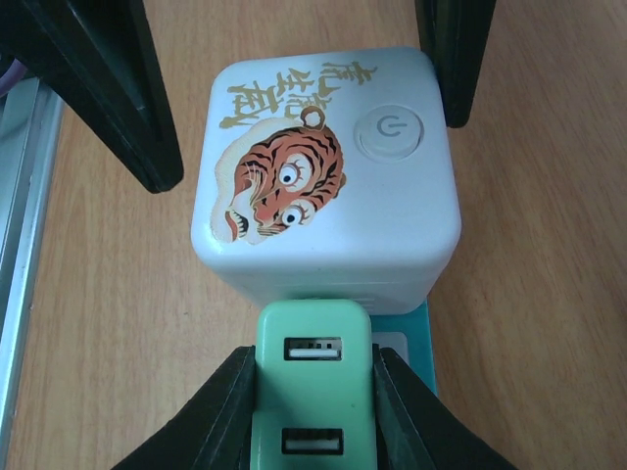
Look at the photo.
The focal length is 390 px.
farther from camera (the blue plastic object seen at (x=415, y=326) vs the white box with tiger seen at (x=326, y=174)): the blue plastic object
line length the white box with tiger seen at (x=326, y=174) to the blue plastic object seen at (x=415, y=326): 7 cm
